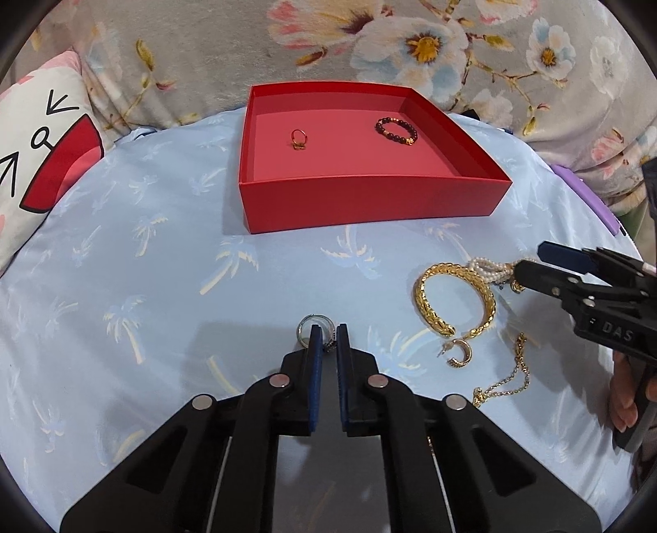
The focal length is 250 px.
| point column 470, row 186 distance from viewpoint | 0.180 meters |
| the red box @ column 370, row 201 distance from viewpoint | 0.177 meters |
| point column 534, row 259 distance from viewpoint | 0.187 meters |
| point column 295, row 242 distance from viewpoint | 0.179 meters |
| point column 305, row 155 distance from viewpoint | 0.250 meters |
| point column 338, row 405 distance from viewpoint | 0.109 meters |
